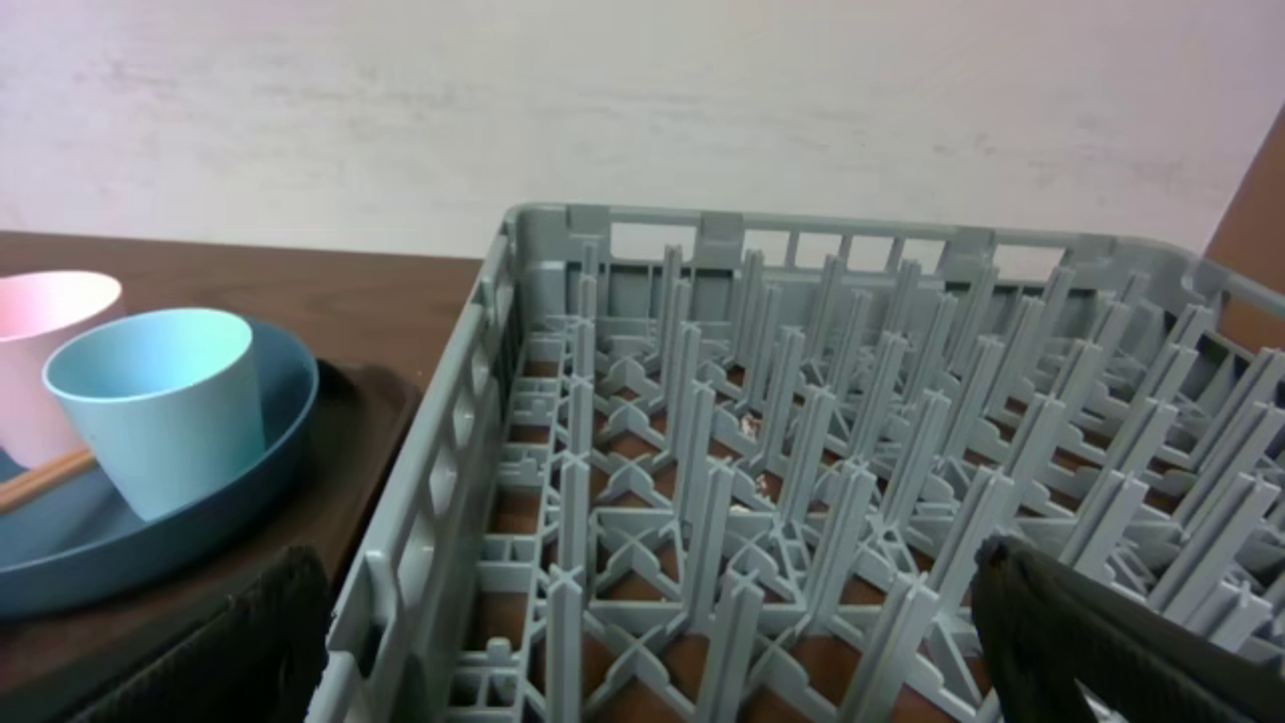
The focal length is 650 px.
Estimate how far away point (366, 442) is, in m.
0.375
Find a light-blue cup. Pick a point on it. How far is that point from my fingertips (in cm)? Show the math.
Where the fingertips would meet: at (635, 598), depth: about 9.5 cm
Light-blue cup: at (193, 412), depth: about 27.0 cm
Forward = object depth - fingertip depth = 27.0 - 9.5 = 17.5 cm
Right of the fingertips: about -18.5 cm
Down from the fingertips: about -1.2 cm
Distance = sqrt(forward^2 + right^2 + down^2) = sqrt(17.5^2 + (-18.5)^2 + (-1.2)^2) = 25.5 cm
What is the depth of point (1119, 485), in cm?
21.9
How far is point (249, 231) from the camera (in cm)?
60.0
